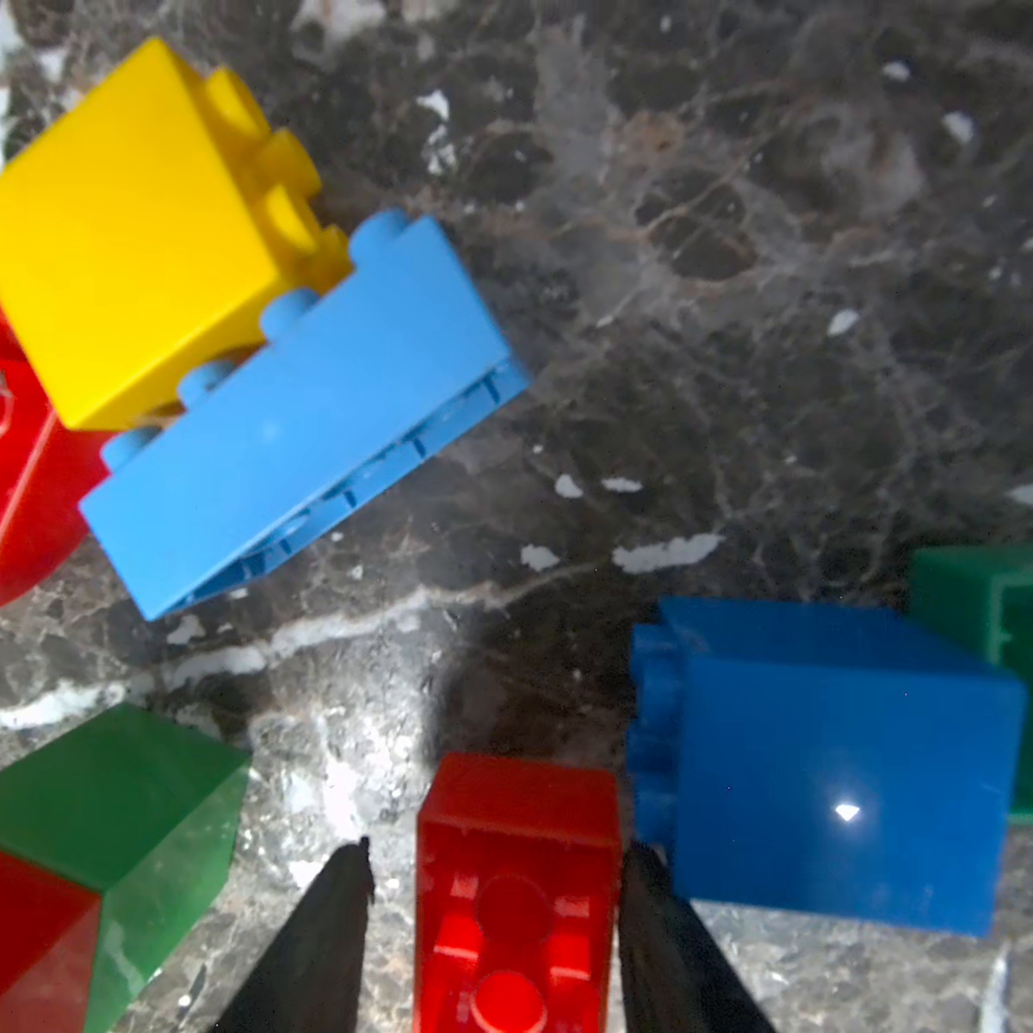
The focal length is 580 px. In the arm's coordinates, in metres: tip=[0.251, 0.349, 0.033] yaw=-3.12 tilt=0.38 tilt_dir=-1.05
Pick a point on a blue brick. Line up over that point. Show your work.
Blue brick: pixel (809, 712)
Where the gripper would land: (492, 861)
Gap right in the image: about 0.042 m
Gap up in the image: about 0.033 m
Image right, in the arm's axes = (cos(yaw), sin(yaw)) = (cos(-3.12), sin(-3.12)) = (-1.000, -0.022)
Image up, in the arm's axes = (-sin(yaw), cos(yaw)) = (0.022, -1.000)
Move = gap right * image right + gap up * image up = 0.042 * (-1.000, -0.022) + 0.033 * (0.022, -1.000) = (-0.041, -0.034) m
Goal = tip + move = (0.251, 0.349) + (-0.041, -0.034) = (0.210, 0.315) m
Distance to move = sqrt((-0.041)^2 + (-0.034)^2) = 0.053 m
Already lined up (within 0.02 m)? 0.053 >= 0.02, so no
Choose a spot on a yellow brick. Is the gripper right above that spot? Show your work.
Yellow brick: pixel (144, 227)
Where the gripper would land: (492, 861)
Gap right in the image: about -0.044 m
Gap up in the image: about 0.089 m
Image right, in the arm's axes = (cos(yaw), sin(yaw)) = (cos(-3.12), sin(-3.12)) = (-1.000, -0.022)
Image up, in the arm's axes = (-sin(yaw), cos(yaw)) = (0.022, -1.000)
Move = gap right * image right + gap up * image up = -0.044 * (-1.000, -0.022) + 0.089 * (0.022, -1.000) = (0.046, -0.088) m
Goal = tip + move = (0.251, 0.349) + (0.046, -0.088) = (0.297, 0.261) m
Distance to move = sqrt(0.046^2 + (-0.088)^2) = 0.099 m
Lined up (within 0.02 m)? 0.099 >= 0.02, so no
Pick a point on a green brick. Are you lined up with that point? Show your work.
Green brick: pixel (114, 808)
Where the gripper would land: (492, 861)
Gap right in the image: about -0.064 m
Gap up in the image: about 0.005 m
Image right, in the arm's axes = (cos(yaw), sin(yaw)) = (cos(-3.12), sin(-3.12)) = (-1.000, -0.022)
Image up, in the arm's axes = (-sin(yaw), cos(yaw)) = (0.022, -1.000)
Move = gap right * image right + gap up * image up = -0.064 * (-1.000, -0.022) + 0.005 * (0.022, -1.000) = (0.064, -0.004) m
Goal = tip + move = (0.251, 0.349) + (0.064, -0.004) = (0.315, 0.345) m
Distance to move = sqrt(0.064^2 + (-0.004)^2) = 0.064 m
Lined up (within 0.02 m)? 0.064 >= 0.02, so no
